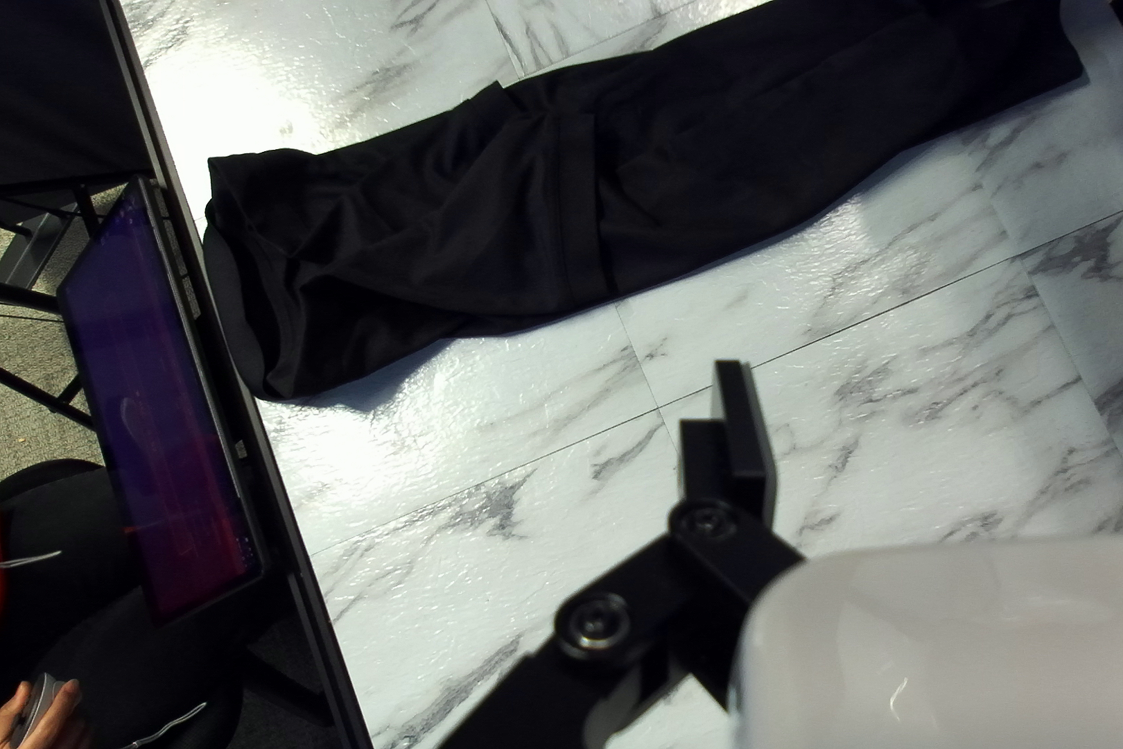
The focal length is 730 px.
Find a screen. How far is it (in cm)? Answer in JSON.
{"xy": [160, 417], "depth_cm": 63.6}
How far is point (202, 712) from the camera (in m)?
0.883
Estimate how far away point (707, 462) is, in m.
0.125
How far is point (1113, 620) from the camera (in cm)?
7.1
